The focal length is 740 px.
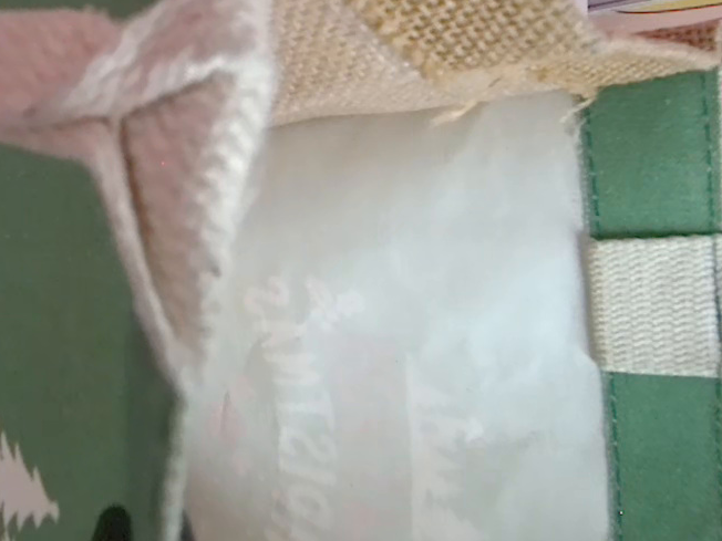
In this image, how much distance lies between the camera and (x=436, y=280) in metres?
0.255

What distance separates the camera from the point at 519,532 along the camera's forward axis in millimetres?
271

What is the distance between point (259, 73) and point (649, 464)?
0.746ft

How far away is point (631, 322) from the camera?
0.260m

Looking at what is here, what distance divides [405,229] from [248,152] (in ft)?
0.586

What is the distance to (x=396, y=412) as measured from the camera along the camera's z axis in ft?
0.857

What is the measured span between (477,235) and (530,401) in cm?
5.2

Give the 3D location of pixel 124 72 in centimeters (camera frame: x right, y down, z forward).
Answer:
(-2.2, -1.8, 6.7)

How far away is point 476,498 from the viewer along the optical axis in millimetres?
269

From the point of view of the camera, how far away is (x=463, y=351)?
263mm

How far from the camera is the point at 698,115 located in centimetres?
23.7

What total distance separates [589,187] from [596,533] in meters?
0.099

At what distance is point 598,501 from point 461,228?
3.44 inches

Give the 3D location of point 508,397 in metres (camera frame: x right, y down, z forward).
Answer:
(0.041, 0.035, 0.268)

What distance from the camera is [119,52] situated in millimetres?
67

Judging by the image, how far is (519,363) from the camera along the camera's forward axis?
0.873 feet

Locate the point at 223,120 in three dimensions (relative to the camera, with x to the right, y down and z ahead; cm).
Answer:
(-1.3, -1.3, 6.8)
